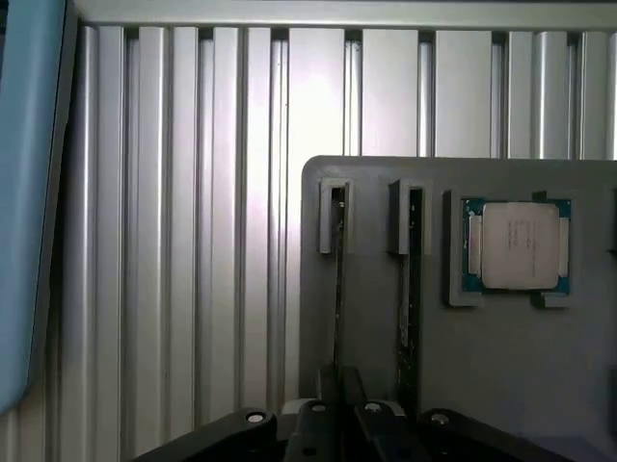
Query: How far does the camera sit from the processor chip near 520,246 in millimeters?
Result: about 182 mm
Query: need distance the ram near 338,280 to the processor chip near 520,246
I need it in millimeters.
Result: about 90 mm
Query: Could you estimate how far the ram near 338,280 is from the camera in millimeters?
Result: about 195 mm
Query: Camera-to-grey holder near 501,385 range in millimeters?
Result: about 196 mm
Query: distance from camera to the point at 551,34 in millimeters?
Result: about 204 mm
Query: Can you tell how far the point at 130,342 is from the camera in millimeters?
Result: about 205 mm
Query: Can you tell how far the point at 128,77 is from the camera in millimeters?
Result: about 206 mm
